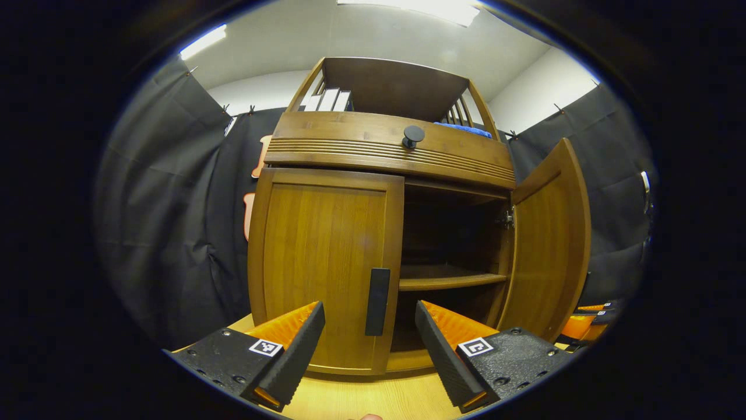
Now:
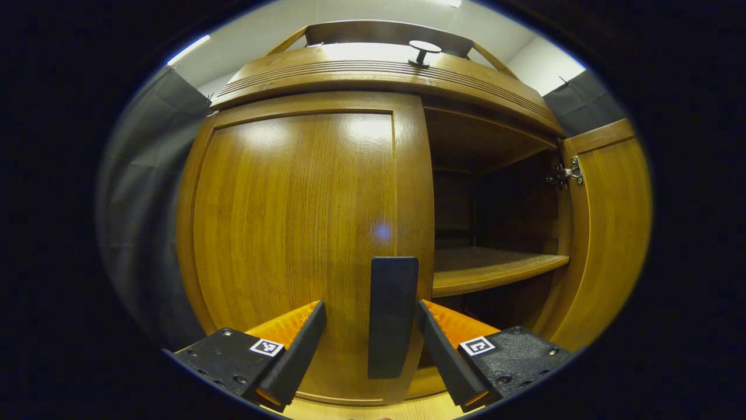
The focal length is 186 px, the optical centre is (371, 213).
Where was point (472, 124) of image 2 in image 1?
[437, 189]
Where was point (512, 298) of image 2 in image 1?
[469, 303]
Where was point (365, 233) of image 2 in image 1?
[367, 255]
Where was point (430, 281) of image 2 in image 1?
[398, 280]
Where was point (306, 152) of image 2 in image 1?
[339, 213]
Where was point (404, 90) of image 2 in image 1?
[394, 173]
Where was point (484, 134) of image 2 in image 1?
[447, 192]
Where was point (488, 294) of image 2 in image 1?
[454, 300]
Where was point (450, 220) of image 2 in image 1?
[427, 242]
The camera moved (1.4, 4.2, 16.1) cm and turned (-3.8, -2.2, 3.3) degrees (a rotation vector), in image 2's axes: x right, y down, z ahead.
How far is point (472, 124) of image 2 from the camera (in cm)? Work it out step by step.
In image 1: (437, 189)
Lens distortion: too large to triangulate
Estimated depth ≈ 18.8 cm
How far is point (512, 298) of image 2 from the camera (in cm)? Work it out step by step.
In image 1: (469, 303)
Lens distortion: too large to triangulate
Estimated depth ≈ 28.1 cm
